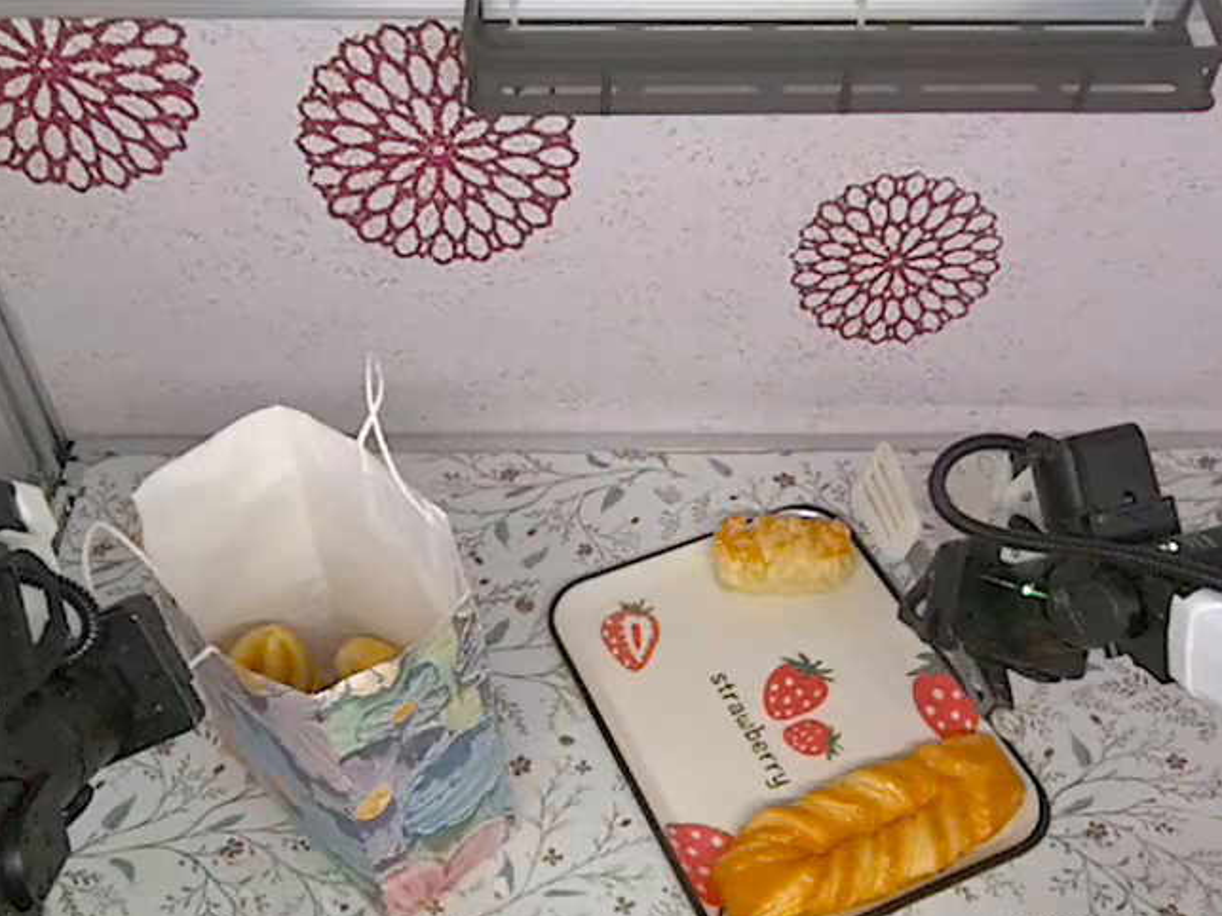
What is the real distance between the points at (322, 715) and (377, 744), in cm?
4.7
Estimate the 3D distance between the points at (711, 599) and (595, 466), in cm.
18.5
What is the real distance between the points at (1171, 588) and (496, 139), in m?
0.625
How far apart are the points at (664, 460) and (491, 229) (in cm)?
25.2
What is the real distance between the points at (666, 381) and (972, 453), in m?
0.442
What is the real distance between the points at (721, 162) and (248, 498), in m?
0.440
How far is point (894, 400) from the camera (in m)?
1.266
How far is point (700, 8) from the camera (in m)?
0.949
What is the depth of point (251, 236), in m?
1.119
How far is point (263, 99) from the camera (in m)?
1.031
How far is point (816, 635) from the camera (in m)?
1.090
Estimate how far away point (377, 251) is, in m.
1.132
